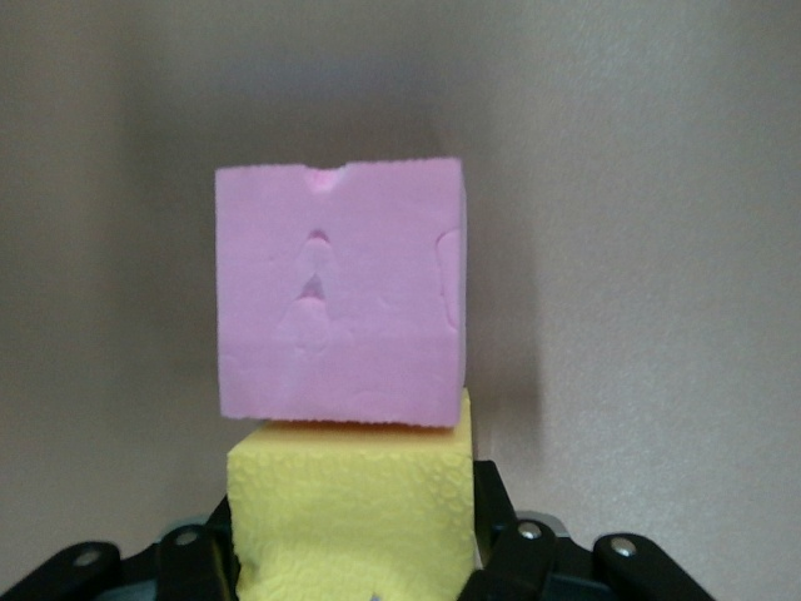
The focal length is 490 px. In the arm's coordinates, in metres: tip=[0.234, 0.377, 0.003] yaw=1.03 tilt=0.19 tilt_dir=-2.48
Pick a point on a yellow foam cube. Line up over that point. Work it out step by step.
Yellow foam cube: at (353, 507)
Going straight down, the gripper lands at: (371, 478)
Gap right in the image ≈ 0.009 m, ignoring height (the point only appears left of the landing spot because of the viewpoint)
Gap up in the image ≈ 0.016 m, ignoring height (the point only appears below the landing spot because of the viewpoint)
Image right, in the arm's axes = (cos(yaw), sin(yaw)) = (cos(1.03), sin(1.03)) = (0.515, 0.857)
Image up, in the arm's axes = (-sin(yaw), cos(yaw)) = (-0.857, 0.515)
Move = gap right × image right + gap up × image up = 0.009 × (0.515, 0.857) + 0.016 × (-0.857, 0.515) = (-0.009, 0.016) m
Target = tip + move = (0.234, 0.377) + (-0.009, 0.016) = (0.225, 0.393) m
Length of the move = √((-0.009)² + 0.016²) = 0.018 m
Lined up to begin with (within 0.02 m)? 0.018 < 0.02, so yes
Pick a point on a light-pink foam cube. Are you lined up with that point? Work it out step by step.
Light-pink foam cube: at (341, 294)
Going straight down, the gripper lands at: (371, 478)
Gap right in the image ≈ 0.006 m, ignoring height (the point only appears left of the landing spot because of the viewpoint)
Gap up in the image ≈ 0.063 m
Image right, in the arm's axes = (cos(yaw), sin(yaw)) = (cos(1.03), sin(1.03)) = (0.515, 0.857)
Image up, in the arm's axes = (-sin(yaw), cos(yaw)) = (-0.857, 0.515)
Move = gap right × image right + gap up × image up = 0.006 × (0.515, 0.857) + 0.063 × (-0.857, 0.515) = (-0.051, 0.038) m
Target = tip + move = (0.234, 0.377) + (-0.051, 0.038) = (0.183, 0.415) m
Length of the move = √((-0.051)² + 0.038²) = 0.064 m
Lined up (within 0.02 m)? 0.064 ≥ 0.02, so no
